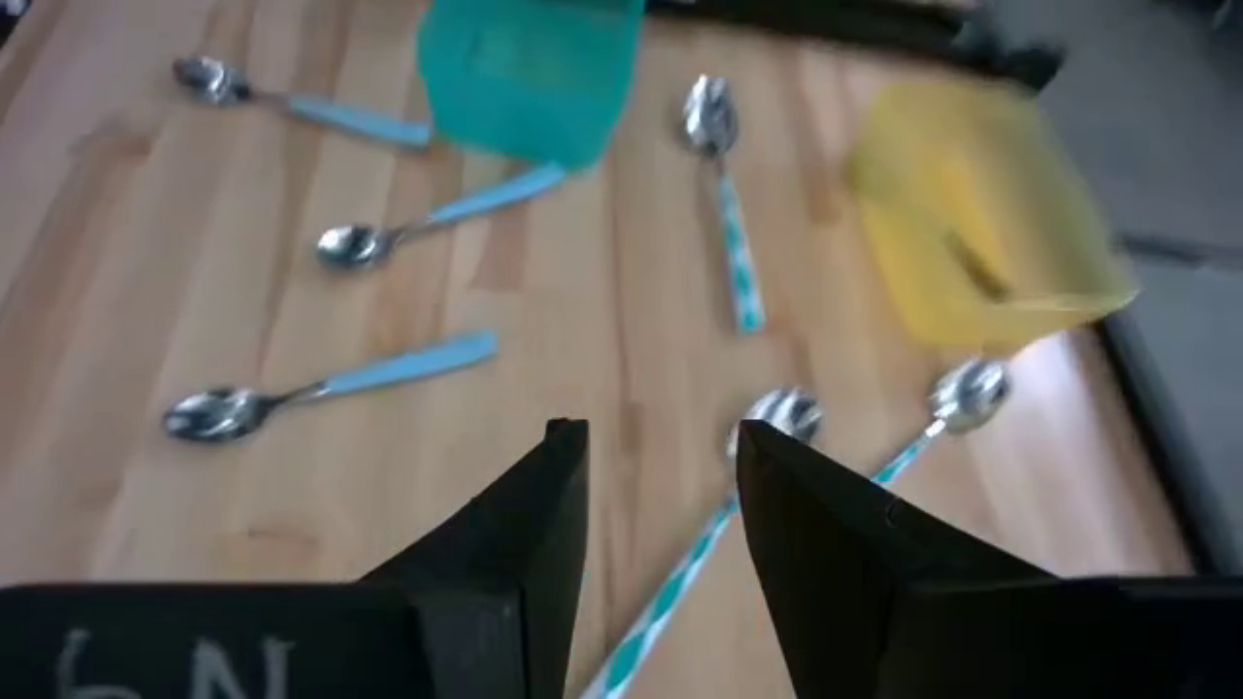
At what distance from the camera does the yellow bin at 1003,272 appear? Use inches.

around 18.2 inches

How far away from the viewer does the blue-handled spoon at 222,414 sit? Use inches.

around 11.6 inches

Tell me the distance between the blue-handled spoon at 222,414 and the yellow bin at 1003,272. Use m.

around 0.505 metres

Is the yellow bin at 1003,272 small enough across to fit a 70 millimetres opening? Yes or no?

no

